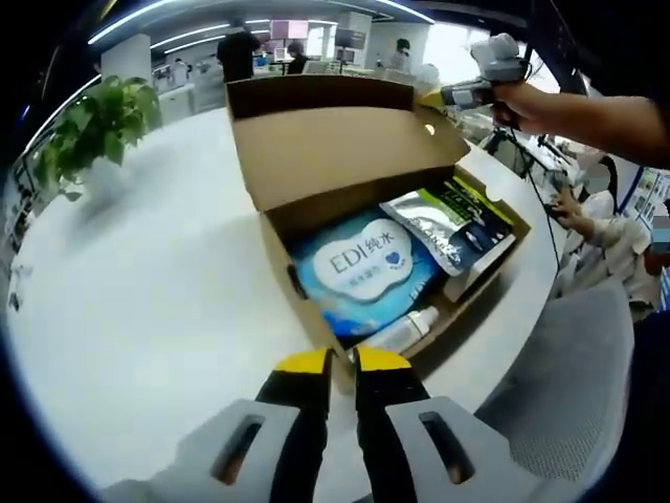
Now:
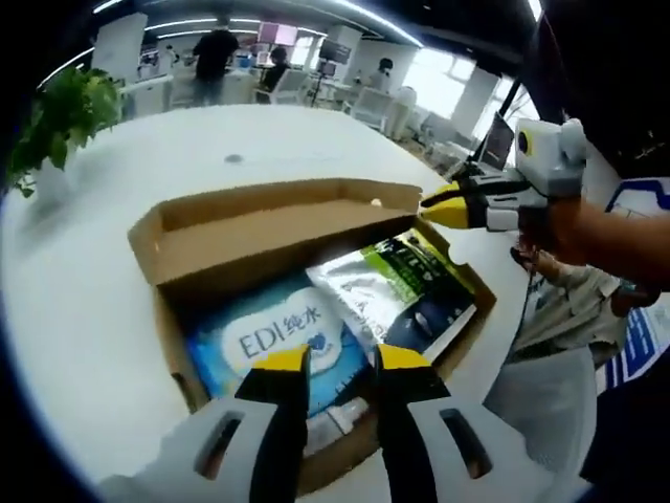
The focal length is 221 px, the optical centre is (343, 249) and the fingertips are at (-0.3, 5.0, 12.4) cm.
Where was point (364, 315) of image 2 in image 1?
[427, 233]
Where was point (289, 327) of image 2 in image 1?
[370, 247]
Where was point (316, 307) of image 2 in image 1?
[389, 232]
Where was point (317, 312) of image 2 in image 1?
[390, 236]
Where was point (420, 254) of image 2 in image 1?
[463, 195]
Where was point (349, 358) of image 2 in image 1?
[419, 271]
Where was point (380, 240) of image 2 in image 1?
[431, 184]
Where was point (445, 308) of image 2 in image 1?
[489, 231]
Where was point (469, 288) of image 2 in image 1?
[507, 220]
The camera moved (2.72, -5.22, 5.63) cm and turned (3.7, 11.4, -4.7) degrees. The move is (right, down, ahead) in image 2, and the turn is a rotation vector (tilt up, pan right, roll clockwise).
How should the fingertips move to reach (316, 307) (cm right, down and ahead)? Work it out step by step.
In image 1: (389, 232)
Lens distortion: small
Corrected for the turn = (389, 232) rotated by (-3.7, -11.4, 4.7) degrees = (345, 248)
Shift in y = 248 - 307 = -59 px
Pixels from centre = 248 - 249 = -1 px
Depth = (focal length * move down - pixels from centre * move ahead) / shift = (221 * (-5.22) - (-1) * 5.63) / (-59) = (-1153.62 - (-5.63)) / (-59) = -1147.99 / (-59) = 19.5 cm
Right of the camera = (x - centre x) * depth / focal length = (316 - 343) * 19.5 / 221 = -2.4 cm
Down from the camera = (y - centre y) * depth / focal length = (307 - 249) * 19.5 / 221 = 5.1 cm
Offset = (right, down, depth) - fingertips = (-2.4, 5.1, 19.5) - (-0.3, 5.0, 12.4) = (-2.1, 0.1, 7.1) cm
If I closed now, would that point be between the fingertips? no
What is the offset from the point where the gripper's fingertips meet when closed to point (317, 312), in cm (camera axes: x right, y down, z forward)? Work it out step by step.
In image 1: (390, 236)
Lens distortion: small
Corrected for the turn = (390, 236) rotated by (-3.7, -11.4, 4.7) degrees = (346, 252)
Shift in y = 252 - 312 = -60 px
Pixels from centre = 252 - 249 = 3 px
Depth = (focal length * move down - pixels from centre * move ahead) / shift = (221 * (-5.22) - 3 * 5.63) / (-60) = (-1153.62 - 16.89) / (-60) = -1170.51 / (-60) = 19.5 cm
Right of the camera = (x - centre x) * depth / focal length = (317 - 343) * 19.5 / 221 = -2.3 cm
Down from the camera = (y - centre y) * depth / focal length = (312 - 249) * 19.5 / 221 = 5.6 cm
Offset = (right, down, depth) - fingertips = (-2.3, 5.6, 19.5) - (-0.3, 5.0, 12.4) = (-2.0, 0.6, 7.1) cm
If I closed now, would that point be between the fingertips? no
